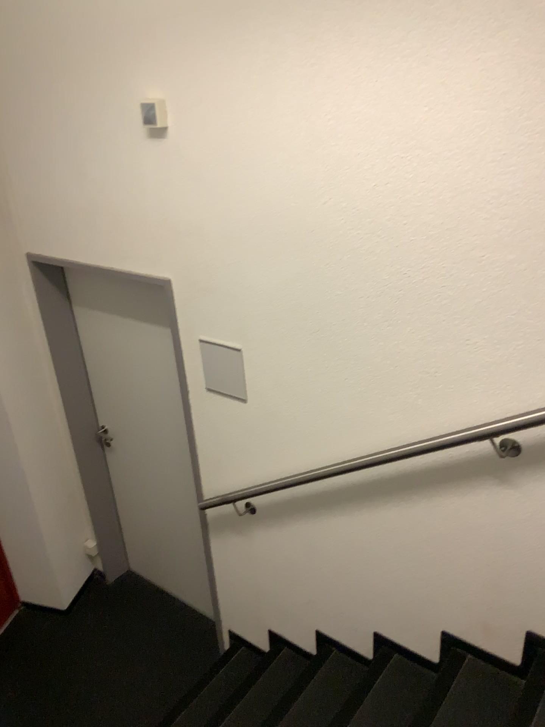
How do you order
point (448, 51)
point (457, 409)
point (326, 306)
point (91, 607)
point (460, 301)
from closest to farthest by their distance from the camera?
point (448, 51) < point (460, 301) < point (457, 409) < point (326, 306) < point (91, 607)

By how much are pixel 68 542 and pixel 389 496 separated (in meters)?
2.16

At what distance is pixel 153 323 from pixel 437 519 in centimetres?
146

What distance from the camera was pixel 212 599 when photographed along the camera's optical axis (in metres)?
2.95

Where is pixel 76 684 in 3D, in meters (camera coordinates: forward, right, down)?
(2.99, -0.97, 1.63)

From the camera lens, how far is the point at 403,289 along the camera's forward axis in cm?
170

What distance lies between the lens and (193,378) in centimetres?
239

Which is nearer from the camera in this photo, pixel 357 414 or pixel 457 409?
pixel 457 409

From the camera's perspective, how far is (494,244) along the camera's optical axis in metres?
1.49

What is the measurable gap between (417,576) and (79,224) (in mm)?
1903

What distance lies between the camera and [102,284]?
283 cm

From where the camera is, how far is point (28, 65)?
2346 millimetres

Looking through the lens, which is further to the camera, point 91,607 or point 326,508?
point 91,607

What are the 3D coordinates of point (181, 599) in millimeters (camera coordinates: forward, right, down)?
(3400, -506, 1377)

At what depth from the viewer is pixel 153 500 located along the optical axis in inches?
129

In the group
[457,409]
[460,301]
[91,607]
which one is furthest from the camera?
[91,607]

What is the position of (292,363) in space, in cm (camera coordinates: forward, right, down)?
(206, 7, 3)

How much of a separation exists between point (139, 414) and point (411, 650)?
164 cm

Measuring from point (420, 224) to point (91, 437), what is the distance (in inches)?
91.6

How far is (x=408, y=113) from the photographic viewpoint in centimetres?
150

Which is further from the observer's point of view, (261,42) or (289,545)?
(289,545)

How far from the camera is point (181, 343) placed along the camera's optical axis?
2.38 meters

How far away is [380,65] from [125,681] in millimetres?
2938
